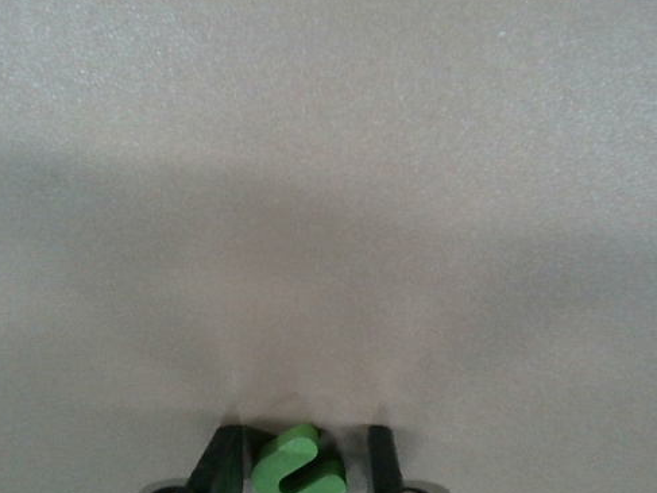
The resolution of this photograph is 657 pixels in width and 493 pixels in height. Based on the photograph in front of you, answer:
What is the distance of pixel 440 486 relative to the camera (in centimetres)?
14.5

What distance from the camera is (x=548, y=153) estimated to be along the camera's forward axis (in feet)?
0.454

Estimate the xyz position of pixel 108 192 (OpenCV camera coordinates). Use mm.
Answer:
(-59, -14, 141)

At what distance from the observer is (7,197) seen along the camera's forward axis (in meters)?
0.142

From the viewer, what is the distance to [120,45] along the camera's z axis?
13.5cm

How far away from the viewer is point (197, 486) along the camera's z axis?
0.399 feet

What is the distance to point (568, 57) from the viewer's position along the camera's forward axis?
134 mm

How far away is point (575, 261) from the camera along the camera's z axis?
14.3 cm

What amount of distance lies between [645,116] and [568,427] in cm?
8.9

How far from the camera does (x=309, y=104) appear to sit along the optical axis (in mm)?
137

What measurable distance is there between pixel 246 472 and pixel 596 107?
14.2 cm

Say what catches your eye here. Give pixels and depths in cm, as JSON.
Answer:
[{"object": "small light green letter", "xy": [296, 474], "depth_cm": 15.2}]

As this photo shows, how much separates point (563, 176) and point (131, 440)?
5.67 inches

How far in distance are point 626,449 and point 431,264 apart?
0.274ft

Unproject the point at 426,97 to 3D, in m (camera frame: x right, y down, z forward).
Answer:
(0.025, -0.038, 0.137)
